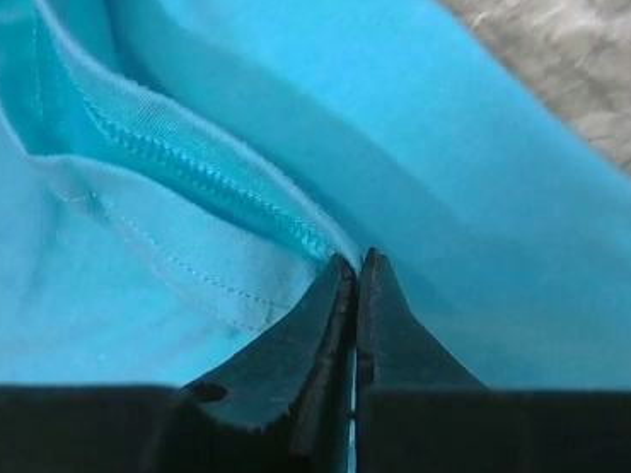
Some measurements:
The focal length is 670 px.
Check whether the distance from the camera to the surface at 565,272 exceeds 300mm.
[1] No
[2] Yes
1
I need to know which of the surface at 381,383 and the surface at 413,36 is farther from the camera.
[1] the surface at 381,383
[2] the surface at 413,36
2
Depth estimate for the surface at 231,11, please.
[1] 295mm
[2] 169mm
2
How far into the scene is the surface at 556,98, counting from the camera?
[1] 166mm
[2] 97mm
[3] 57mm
1
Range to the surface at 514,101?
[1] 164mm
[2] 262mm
1
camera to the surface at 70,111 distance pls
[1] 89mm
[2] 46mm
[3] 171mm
3
